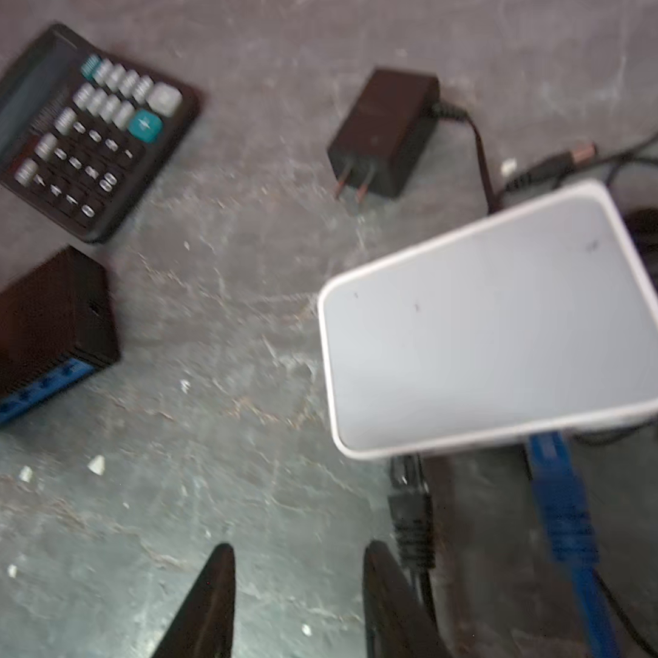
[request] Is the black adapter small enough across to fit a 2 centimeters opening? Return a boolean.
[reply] false
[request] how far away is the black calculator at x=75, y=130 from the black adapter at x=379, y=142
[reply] 21.7 centimeters
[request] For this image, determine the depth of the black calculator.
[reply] 28.1 centimeters
